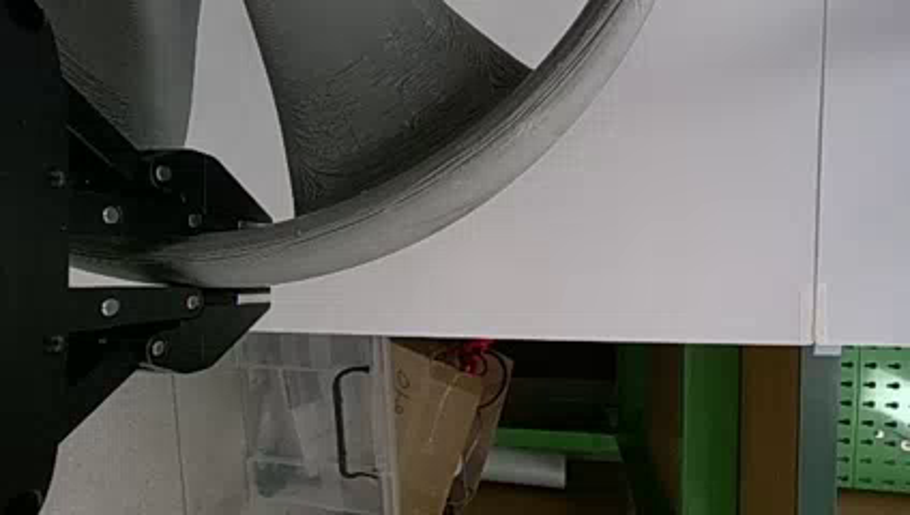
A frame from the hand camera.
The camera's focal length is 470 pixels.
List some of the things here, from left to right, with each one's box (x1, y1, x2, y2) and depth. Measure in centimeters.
clear plastic drawer box: [238, 333, 397, 515], 82.9 cm
brown paper bag: [391, 343, 483, 515], 79.7 cm
white paper roll: [483, 448, 567, 489], 115.6 cm

